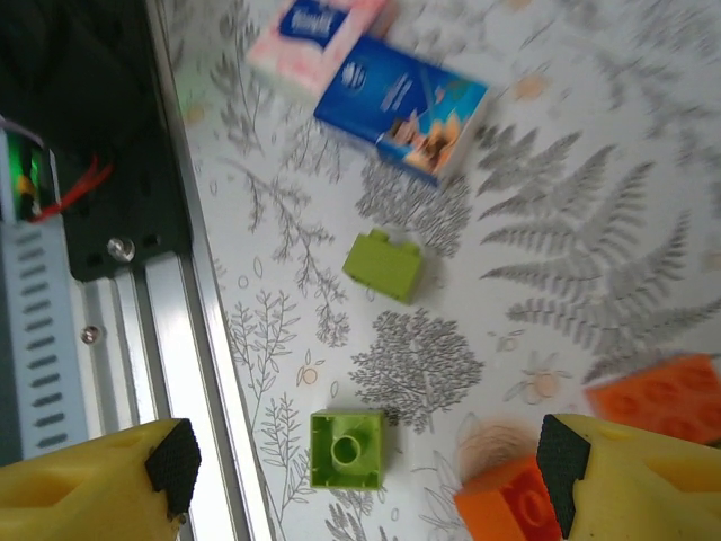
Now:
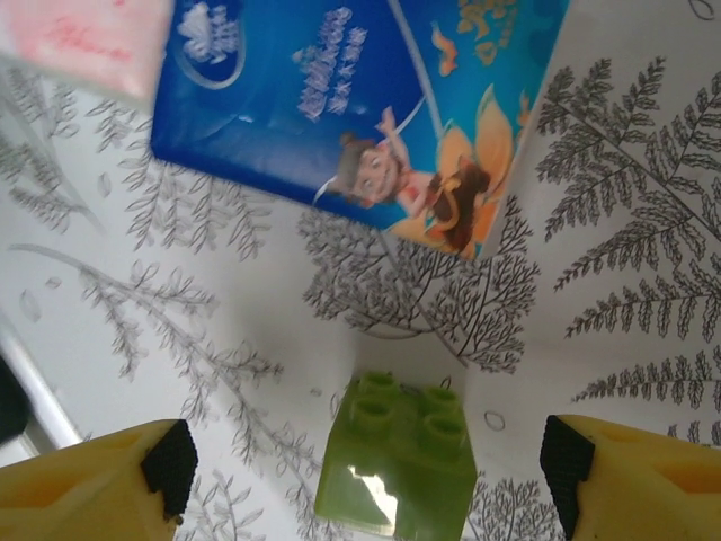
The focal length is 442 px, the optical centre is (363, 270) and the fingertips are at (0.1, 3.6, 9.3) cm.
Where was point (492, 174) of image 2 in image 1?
[450, 139]
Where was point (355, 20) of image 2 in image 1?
[409, 78]
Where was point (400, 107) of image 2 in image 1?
[419, 110]
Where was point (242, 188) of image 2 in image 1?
[340, 149]
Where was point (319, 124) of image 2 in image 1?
[386, 112]
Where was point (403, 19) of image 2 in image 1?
[428, 81]
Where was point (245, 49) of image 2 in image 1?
[364, 82]
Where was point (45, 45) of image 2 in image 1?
[286, 70]
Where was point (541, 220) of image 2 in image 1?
[475, 187]
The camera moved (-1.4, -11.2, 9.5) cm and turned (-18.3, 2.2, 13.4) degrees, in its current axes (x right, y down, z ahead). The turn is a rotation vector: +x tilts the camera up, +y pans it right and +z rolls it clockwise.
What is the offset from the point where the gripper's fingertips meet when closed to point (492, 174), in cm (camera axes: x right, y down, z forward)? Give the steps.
In image 1: (450, 139)
Lens distortion: small
Corrected for the turn = (450, 139) rotated by (18.3, -2.2, -13.4) degrees = (390, -53)
Disparity in y = -53 - 174 = -227 px
Pixels from centre = -53 - 270 = -323 px
Depth = (focal length × move down - pixels from centre × move ahead) / disparity = (442 × (-11.2) - (-323) × 9.5) / (-227) = (-4950.4 - (-3068.5)) / (-227) = -1881.9 / (-227) = 8.3 cm
Right of the camera = (x - centre x) × depth / focal length = (492 - 363) × 8.3 / 442 = 2.4 cm
Down from the camera = (y - centre y) × depth / focal length = (174 - 270) × 8.3 / 442 = -1.8 cm
Offset = (right, down, depth) - fingertips = (2.4, -1.8, 8.3) - (0.1, 3.6, 9.3) = (2.3, -5.4, -1.0) cm
Between the fingers? no
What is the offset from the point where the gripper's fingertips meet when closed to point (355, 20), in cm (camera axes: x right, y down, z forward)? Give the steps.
In image 1: (409, 78)
Lens distortion: small
Corrected for the turn = (409, 78) rotated by (18.3, -2.2, -13.4) degrees = (325, -128)
Disparity in y = -128 - 20 = -148 px
Pixels from centre = -128 - 270 = -398 px
Depth = (focal length × move down - pixels from centre × move ahead) / disparity = (442 × (-11.2) - (-398) × 9.5) / (-148) = (-4950.4 - (-3781)) / (-148) = -1169.4 / (-148) = 7.9 cm
Right of the camera = (x - centre x) × depth / focal length = (355 - 363) × 7.9 / 442 = -0.1 cm
Down from the camera = (y - centre y) × depth / focal length = (20 - 270) × 7.9 / 442 = -4.5 cm
Offset = (right, down, depth) - fingertips = (-0.1, -4.5, 7.9) - (0.1, 3.6, 9.3) = (-0.2, -8.1, -1.4) cm
Between the fingers? no
